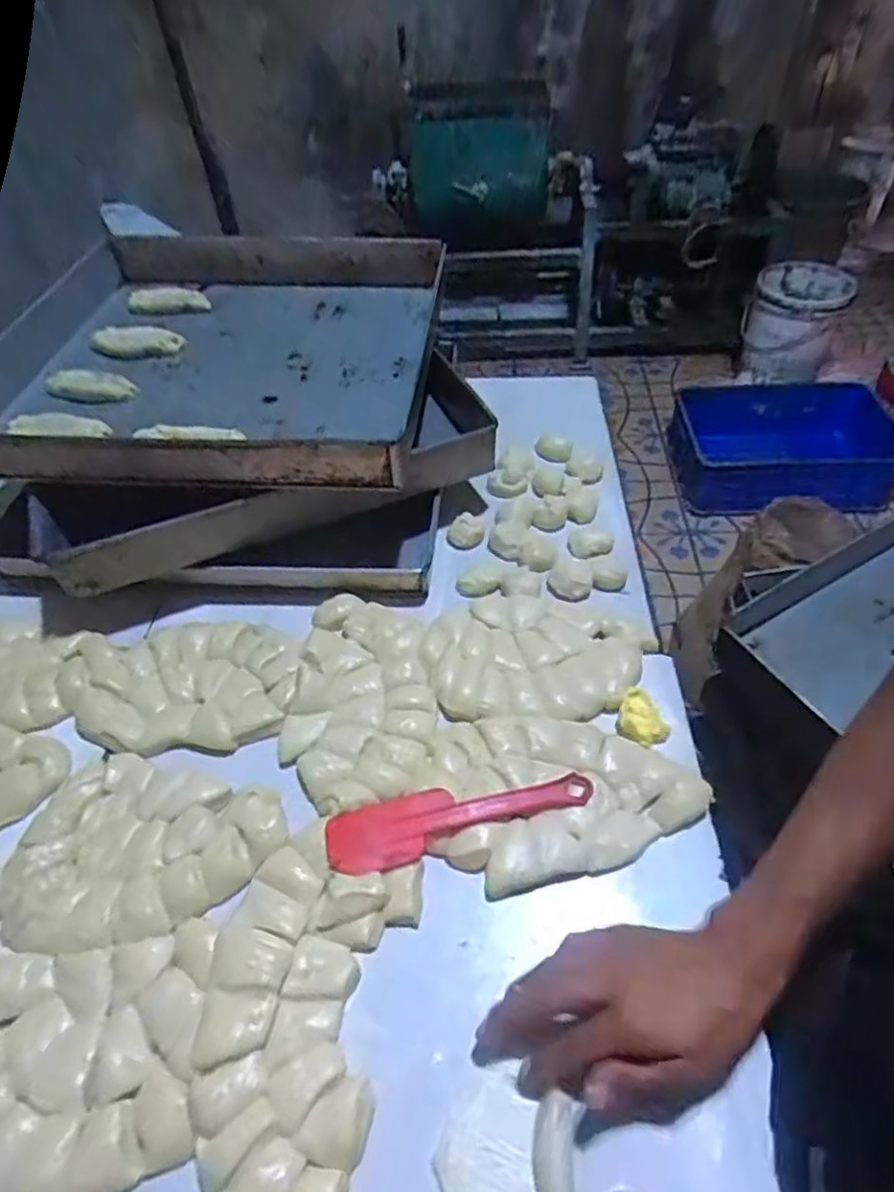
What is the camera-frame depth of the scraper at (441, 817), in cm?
49.8
